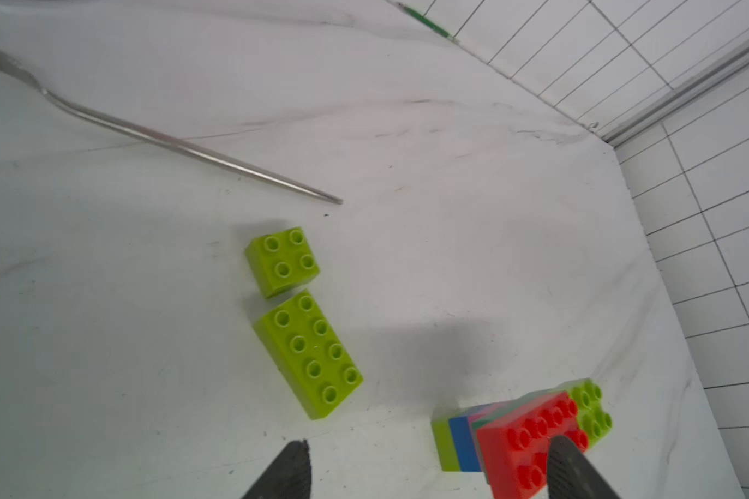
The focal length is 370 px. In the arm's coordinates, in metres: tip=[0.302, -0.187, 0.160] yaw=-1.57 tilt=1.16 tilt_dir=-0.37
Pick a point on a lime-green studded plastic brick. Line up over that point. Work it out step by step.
Lime-green studded plastic brick: pixel (295, 332)
Going straight down, the gripper lands at: (244, 470)
Offset right in the picture ≈ 0.007 m
Offset up in the picture ≈ 0.065 m
Picture right, in the arm's axes = (cos(yaw), sin(yaw)) = (cos(-1.57), sin(-1.57)) = (0.001, -1.000)
Picture up, in the arm's axes = (-sin(yaw), cos(yaw)) = (1.000, 0.001)
Move = offset right × picture right + offset up × picture up = 0.007 × (0.001, -1.000) + 0.065 × (1.000, 0.001) = (0.065, -0.007) m
Goal = tip + move = (0.302, -0.187) + (0.065, -0.007) = (0.367, -0.194) m
Length of the move = √(0.065² + (-0.007)²) = 0.065 m
Lined up before the move (within 0.02 m)? 0.065 ≥ 0.02, so no
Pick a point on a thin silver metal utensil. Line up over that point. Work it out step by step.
Thin silver metal utensil: pixel (0, 59)
Going straight down, the gripper lands at: (244, 470)
Offset right in the picture ≈ -0.162 m
Offset up in the picture ≈ 0.167 m
Picture right, in the arm's axes = (cos(yaw), sin(yaw)) = (cos(-1.57), sin(-1.57)) = (0.001, -1.000)
Picture up, in the arm's axes = (-sin(yaw), cos(yaw)) = (1.000, 0.001)
Move = offset right × picture right + offset up × picture up = -0.162 × (0.001, -1.000) + 0.167 × (1.000, 0.001) = (0.167, 0.162) m
Goal = tip + move = (0.302, -0.187) + (0.167, 0.162) = (0.469, -0.025) m
Length of the move = √(0.167² + 0.162²) = 0.233 m
Lined up before the move (within 0.02 m)? 0.233 ≥ 0.02, so no
